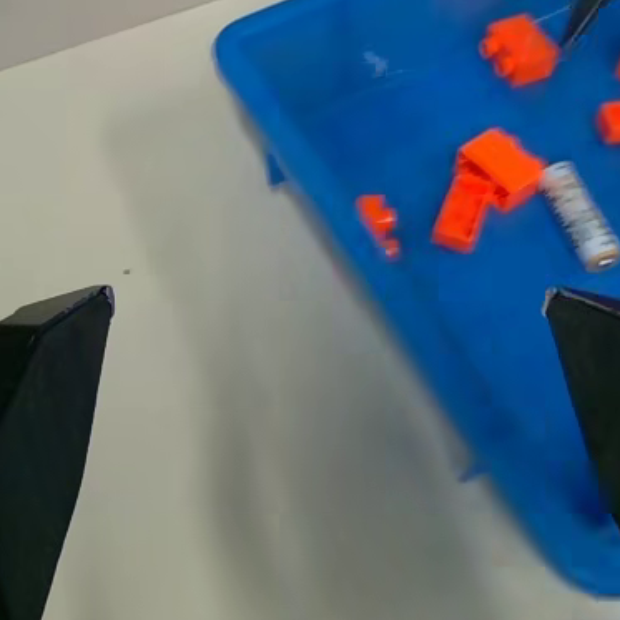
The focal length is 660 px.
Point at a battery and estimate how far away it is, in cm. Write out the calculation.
Location: (599, 248)
Endpoints: (548, 166), (610, 267)
Apparent size = sqrt((610 - 548)^2 + (267 - 166)^2) = 119 px
True size ≈ 4.6 cm
Distance from the camera = focal length * true size / apparent size = 660 * 4.6 / 119 = 25.5 cm
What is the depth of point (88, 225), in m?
0.288
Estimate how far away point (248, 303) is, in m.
0.260
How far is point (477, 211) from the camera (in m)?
0.252
